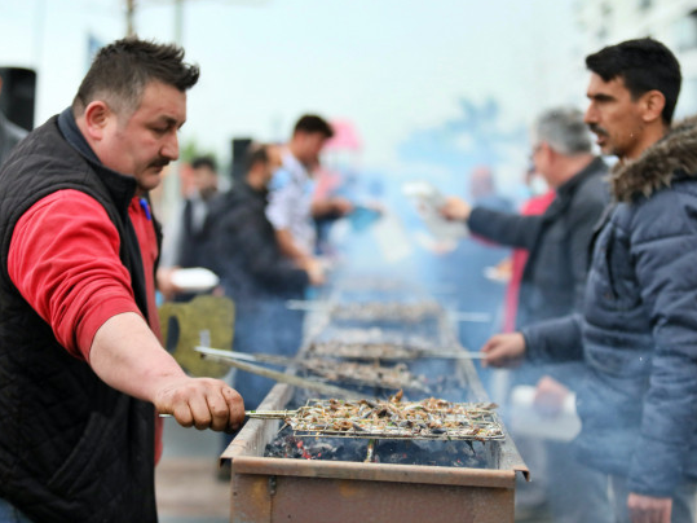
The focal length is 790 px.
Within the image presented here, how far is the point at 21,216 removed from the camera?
206 cm

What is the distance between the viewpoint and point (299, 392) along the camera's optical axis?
3212 millimetres

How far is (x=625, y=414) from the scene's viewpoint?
9.61 ft

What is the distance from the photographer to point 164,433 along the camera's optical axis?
7098 mm

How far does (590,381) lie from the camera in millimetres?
3089

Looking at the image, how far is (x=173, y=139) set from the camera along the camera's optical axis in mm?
2454

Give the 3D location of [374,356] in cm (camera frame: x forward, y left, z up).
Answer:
(374, -12, -45)

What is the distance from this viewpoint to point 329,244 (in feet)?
38.5

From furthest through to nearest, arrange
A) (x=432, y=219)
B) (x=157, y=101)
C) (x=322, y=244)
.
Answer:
1. (x=322, y=244)
2. (x=432, y=219)
3. (x=157, y=101)

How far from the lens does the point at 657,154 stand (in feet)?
9.29

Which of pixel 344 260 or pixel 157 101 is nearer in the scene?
pixel 157 101

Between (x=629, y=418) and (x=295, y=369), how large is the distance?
1.39 meters

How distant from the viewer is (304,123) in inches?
282

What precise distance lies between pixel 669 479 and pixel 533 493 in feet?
9.22

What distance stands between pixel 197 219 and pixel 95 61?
649 centimetres

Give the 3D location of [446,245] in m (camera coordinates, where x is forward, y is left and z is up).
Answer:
(9.34, -1.17, 0.19)

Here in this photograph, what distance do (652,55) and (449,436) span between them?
70.8 inches

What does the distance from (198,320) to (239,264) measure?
3170 millimetres

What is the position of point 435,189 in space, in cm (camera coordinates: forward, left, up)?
(584, -64, 53)

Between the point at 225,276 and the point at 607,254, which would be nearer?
the point at 607,254

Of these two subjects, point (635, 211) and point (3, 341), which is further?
point (635, 211)

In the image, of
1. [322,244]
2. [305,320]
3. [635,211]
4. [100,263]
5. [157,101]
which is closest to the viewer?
[100,263]

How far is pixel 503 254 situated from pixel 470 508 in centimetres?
743
